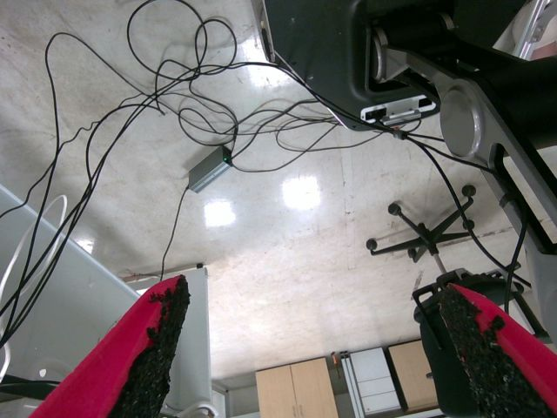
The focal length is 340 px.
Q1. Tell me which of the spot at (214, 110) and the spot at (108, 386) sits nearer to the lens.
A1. The spot at (108, 386) is the nearer one.

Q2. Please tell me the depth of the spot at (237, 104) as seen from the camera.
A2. 1.22 m, roughly.

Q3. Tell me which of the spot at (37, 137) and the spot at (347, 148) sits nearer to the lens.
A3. The spot at (37, 137).

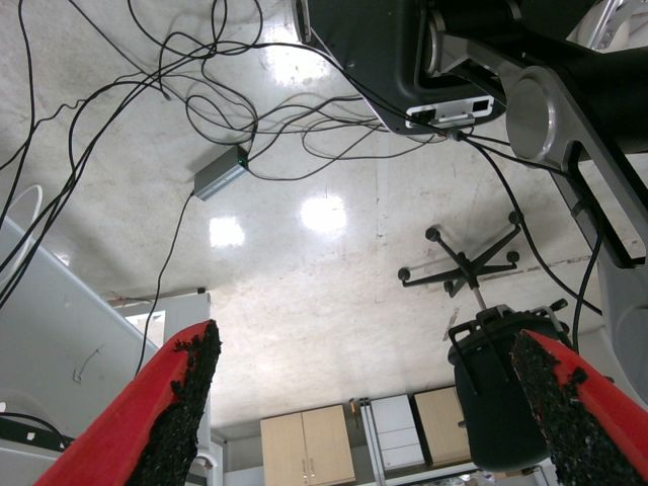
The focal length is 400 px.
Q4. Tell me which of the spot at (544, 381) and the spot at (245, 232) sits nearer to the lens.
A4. The spot at (544, 381) is the nearer one.

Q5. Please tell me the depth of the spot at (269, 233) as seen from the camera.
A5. 1.72 m, roughly.

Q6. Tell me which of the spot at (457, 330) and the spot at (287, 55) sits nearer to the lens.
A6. The spot at (287, 55).

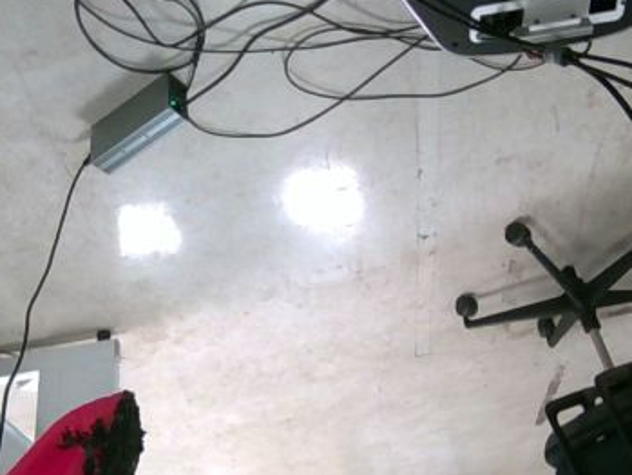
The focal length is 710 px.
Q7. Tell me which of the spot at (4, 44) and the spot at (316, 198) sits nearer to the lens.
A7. The spot at (4, 44) is the nearer one.

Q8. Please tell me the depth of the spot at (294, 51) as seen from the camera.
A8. 1.33 m, roughly.

